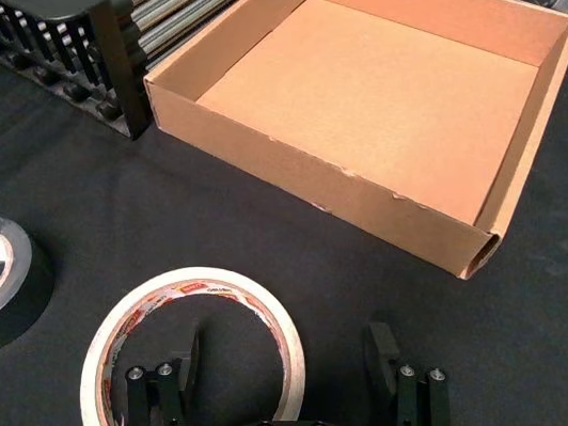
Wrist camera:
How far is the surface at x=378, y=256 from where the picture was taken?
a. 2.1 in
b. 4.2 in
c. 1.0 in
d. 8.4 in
d
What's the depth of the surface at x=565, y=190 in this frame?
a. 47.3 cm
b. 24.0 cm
b
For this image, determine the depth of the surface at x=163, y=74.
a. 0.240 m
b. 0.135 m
a
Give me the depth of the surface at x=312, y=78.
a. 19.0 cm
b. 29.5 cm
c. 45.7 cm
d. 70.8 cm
b
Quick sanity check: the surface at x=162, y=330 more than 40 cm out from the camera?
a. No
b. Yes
a
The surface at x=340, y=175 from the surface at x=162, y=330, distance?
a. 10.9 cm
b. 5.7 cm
a
